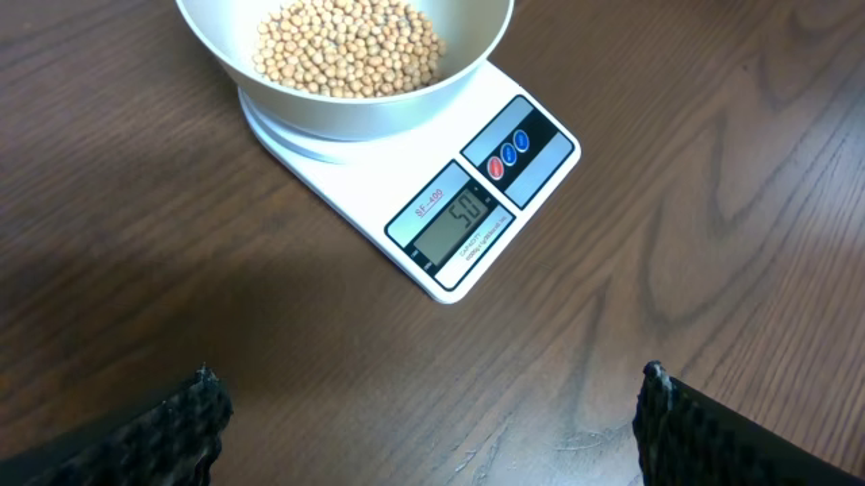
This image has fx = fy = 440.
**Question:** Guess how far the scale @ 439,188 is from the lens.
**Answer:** approx. 0.273 m

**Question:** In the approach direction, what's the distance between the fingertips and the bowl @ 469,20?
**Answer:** approx. 0.217 m

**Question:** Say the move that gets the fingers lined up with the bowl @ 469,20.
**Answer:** right by 0.020 m, then up by 0.076 m

